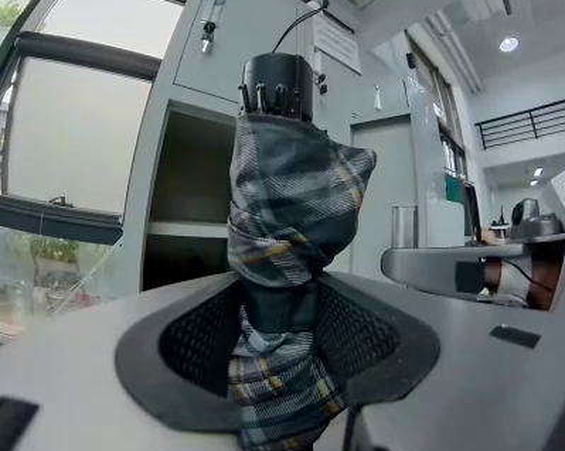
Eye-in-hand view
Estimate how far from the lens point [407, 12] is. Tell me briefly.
In this image, the depth of point [407, 12] is roughly 95.5 centimeters.
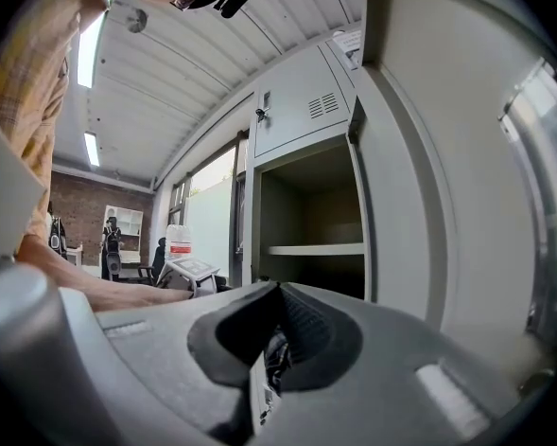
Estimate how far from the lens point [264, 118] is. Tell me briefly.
In this image, the depth of point [264, 118] is roughly 36.9 centimeters.
